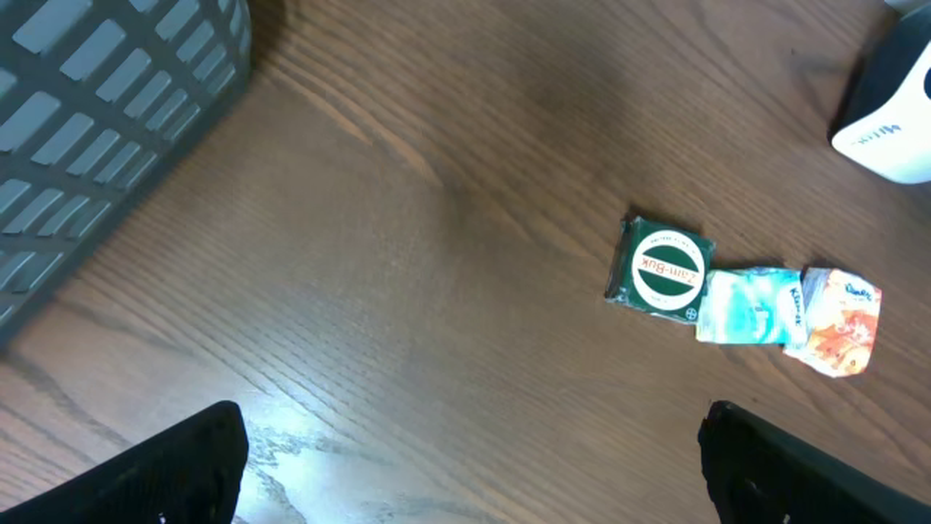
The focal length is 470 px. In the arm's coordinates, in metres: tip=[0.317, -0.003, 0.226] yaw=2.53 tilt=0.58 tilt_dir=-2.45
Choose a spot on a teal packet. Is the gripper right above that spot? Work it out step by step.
Teal packet: pixel (751, 313)
Spot straight below the gripper: (407, 345)
Offset right in the image ≈ 0.238 m
Offset up in the image ≈ 0.024 m
Image right, in the arm's axes = (cos(yaw), sin(yaw)) = (cos(2.53), sin(2.53)) = (-0.819, 0.574)
Image up, in the arm's axes = (-sin(yaw), cos(yaw)) = (-0.574, -0.819)
Move = offset right × image right + offset up × image up = 0.238 × (-0.819, 0.574) + 0.024 × (-0.574, -0.819) = (-0.209, 0.117) m
New position = tip + move = (0.317, -0.003) + (-0.209, 0.117) = (0.108, 0.114) m
Length of the move = √((-0.209)² + 0.117²) = 0.240 m
Lined up (within 0.02 m)? 0.240 ≥ 0.02, so no
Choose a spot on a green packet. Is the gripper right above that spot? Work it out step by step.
Green packet: pixel (664, 255)
Spot straight below the gripper: (407, 345)
Offset right in the image ≈ 0.174 m
Offset up in the image ≈ 0.065 m
Image right, in the arm's axes = (cos(yaw), sin(yaw)) = (cos(2.53), sin(2.53)) = (-0.819, 0.574)
Image up, in the arm's axes = (-sin(yaw), cos(yaw)) = (-0.574, -0.819)
Move = offset right × image right + offset up × image up = 0.174 × (-0.819, 0.574) + 0.065 × (-0.574, -0.819) = (-0.180, 0.047) m
New position = tip + move = (0.317, -0.003) + (-0.180, 0.047) = (0.137, 0.044) m
Length of the move = √((-0.180)² + 0.047²) = 0.186 m
Lined up (within 0.02 m)? 0.186 ≥ 0.02, so no
